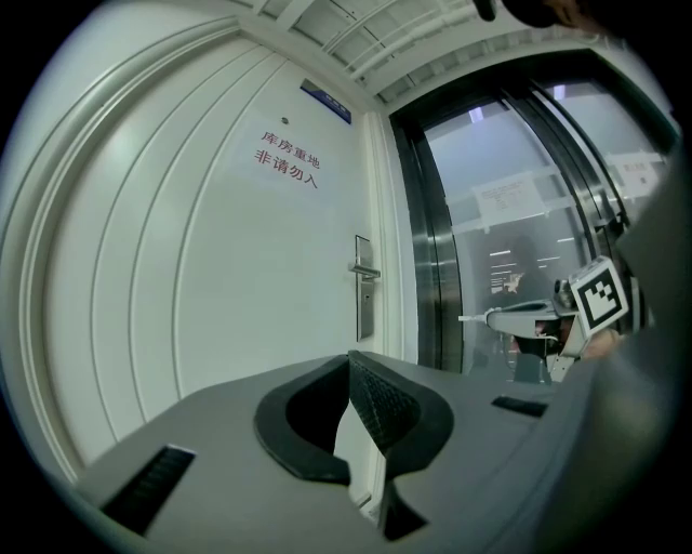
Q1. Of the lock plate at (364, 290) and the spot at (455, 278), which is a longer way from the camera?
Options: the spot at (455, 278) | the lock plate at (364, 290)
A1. the spot at (455, 278)

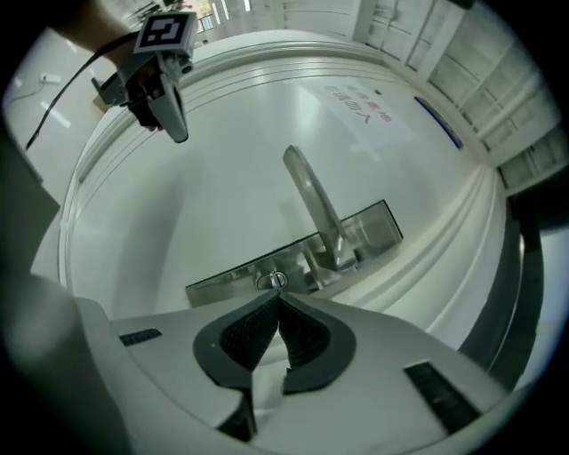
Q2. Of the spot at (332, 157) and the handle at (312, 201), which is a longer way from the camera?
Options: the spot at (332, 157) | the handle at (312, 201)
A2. the spot at (332, 157)

